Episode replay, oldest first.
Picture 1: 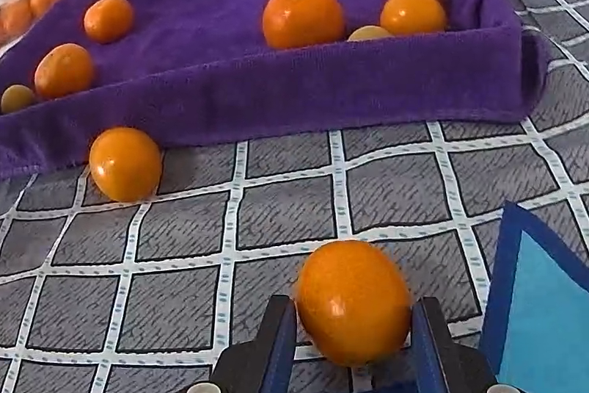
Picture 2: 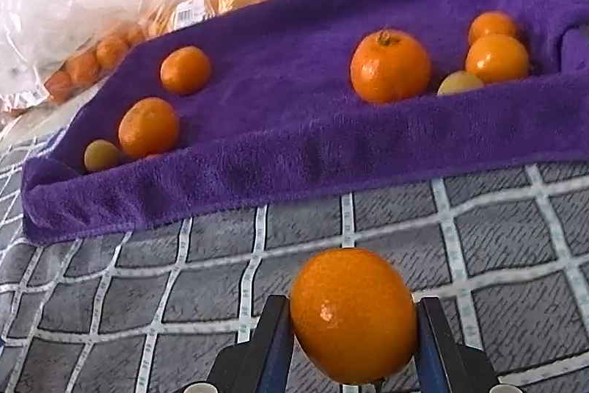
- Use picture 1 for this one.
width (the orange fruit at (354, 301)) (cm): 2.8
